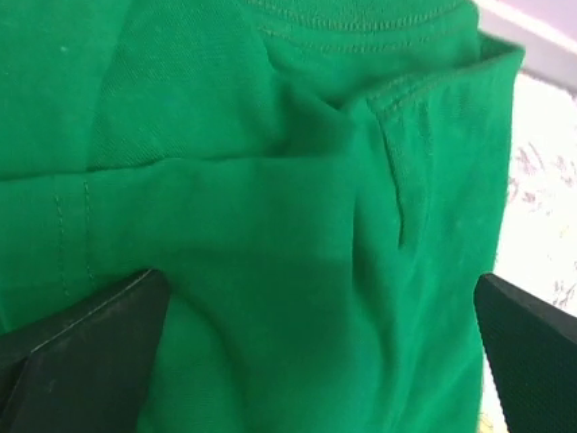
| deeper of point (x=130, y=325) and point (x=461, y=274) | Point (x=461, y=274). |
| depth of point (x=438, y=178) | 20 cm. |
| point (x=502, y=130) camera depth | 22 cm. |
| point (x=460, y=337) range from camera | 21 cm. |
| range point (x=461, y=274) to point (x=502, y=130) | 6 cm. |
| point (x=246, y=398) camera distance | 15 cm. |
| point (x=99, y=336) distance to camera | 11 cm. |
| 3D distance between point (x=246, y=398) and point (x=460, y=337) | 10 cm. |
